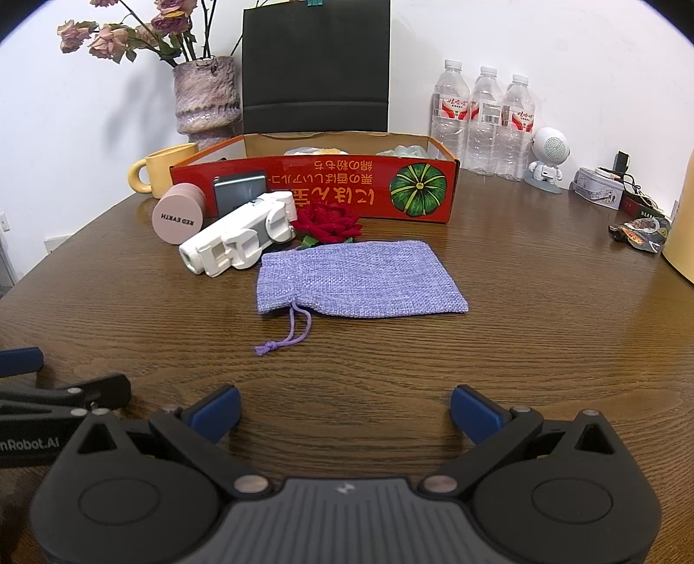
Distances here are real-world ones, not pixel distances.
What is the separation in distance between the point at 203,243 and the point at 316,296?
103 millimetres

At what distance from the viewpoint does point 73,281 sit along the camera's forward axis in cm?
25.4

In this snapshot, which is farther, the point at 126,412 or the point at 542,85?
the point at 542,85

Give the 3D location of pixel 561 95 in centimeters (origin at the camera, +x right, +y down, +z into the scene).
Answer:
(44.4, -44.8, 43.5)

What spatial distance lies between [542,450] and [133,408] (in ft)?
0.616

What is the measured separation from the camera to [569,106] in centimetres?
44.5

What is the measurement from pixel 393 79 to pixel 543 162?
0.333 m

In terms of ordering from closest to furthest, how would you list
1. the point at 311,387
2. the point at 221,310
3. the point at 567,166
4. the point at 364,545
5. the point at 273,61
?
the point at 364,545 → the point at 311,387 → the point at 221,310 → the point at 273,61 → the point at 567,166

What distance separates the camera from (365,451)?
0.134m

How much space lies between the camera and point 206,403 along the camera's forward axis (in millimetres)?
105

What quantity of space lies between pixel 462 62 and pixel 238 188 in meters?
0.510

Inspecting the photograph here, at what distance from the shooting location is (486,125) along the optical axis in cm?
48.0

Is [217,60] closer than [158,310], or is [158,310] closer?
[158,310]

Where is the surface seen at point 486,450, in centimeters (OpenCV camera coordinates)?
(3.4, 3.2, 6.7)

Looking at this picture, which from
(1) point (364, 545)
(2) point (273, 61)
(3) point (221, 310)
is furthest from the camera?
(2) point (273, 61)

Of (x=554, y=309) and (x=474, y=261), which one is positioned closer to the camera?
(x=554, y=309)

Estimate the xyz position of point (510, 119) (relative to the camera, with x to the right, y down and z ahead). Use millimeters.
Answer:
(305, -361, 461)

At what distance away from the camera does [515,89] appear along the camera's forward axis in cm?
43.6

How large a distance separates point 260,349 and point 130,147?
79.8cm

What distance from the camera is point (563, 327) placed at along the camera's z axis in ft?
0.647

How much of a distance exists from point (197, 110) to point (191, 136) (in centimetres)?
6.2

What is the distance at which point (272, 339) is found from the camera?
190 millimetres

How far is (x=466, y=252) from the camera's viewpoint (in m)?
0.279
